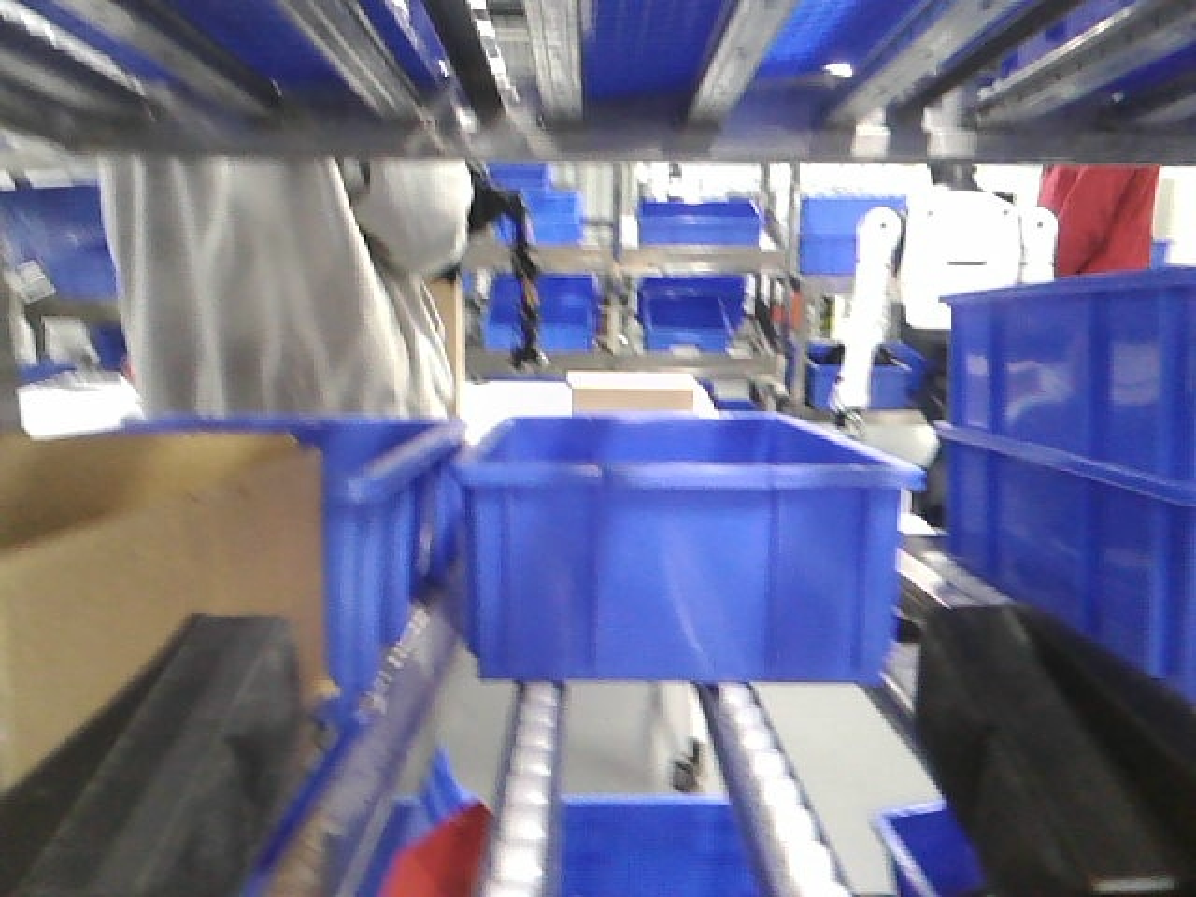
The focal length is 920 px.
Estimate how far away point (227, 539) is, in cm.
50.4
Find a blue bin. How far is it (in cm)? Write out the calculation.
Pixel: (649, 546)
Edge pixels: (468, 547), (896, 547)
Size in the image = 896 - 468 = 428 px
True size: about 32.8 cm
Distance from the camera = focal length * true size / size in the image = 920 * 32.8 / 428 = 70.5 cm
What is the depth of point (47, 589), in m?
0.37
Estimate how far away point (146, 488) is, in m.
0.71
